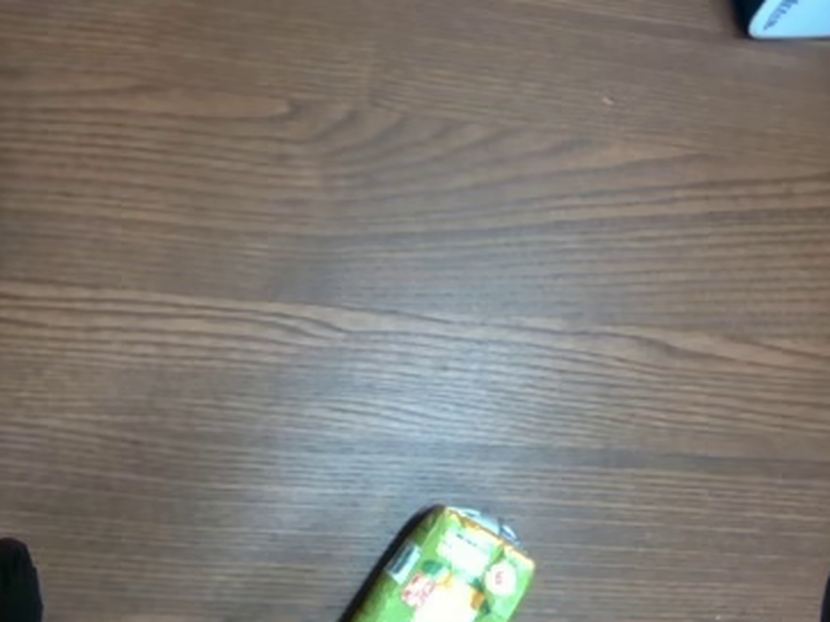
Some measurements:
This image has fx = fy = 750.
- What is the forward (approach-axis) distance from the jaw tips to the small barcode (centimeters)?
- Roughly 19.9 centimeters
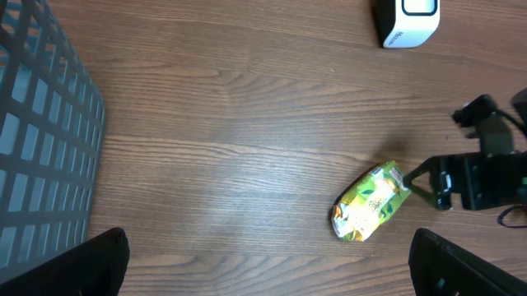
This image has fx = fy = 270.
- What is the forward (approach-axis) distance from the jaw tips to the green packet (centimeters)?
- Roughly 23.9 centimeters
